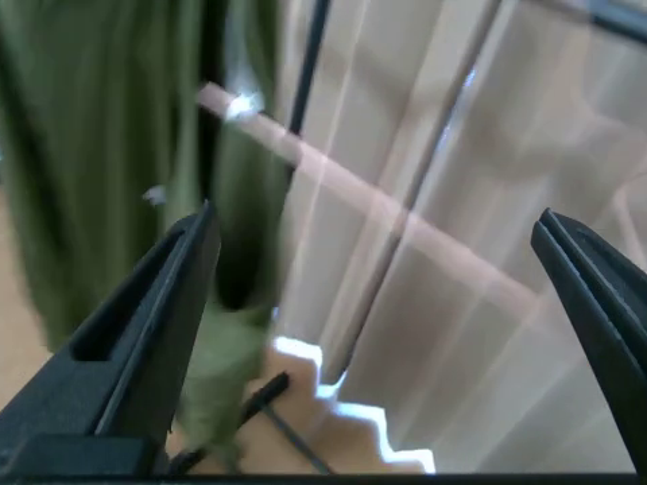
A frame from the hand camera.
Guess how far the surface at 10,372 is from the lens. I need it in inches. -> 43.6 in
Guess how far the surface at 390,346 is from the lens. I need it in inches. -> 39.6 in
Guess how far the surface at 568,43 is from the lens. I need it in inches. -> 21.4 in
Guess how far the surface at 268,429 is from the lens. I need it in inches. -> 43.5 in
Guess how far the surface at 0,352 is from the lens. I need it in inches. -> 44.9 in
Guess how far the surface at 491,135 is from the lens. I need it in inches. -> 25.3 in
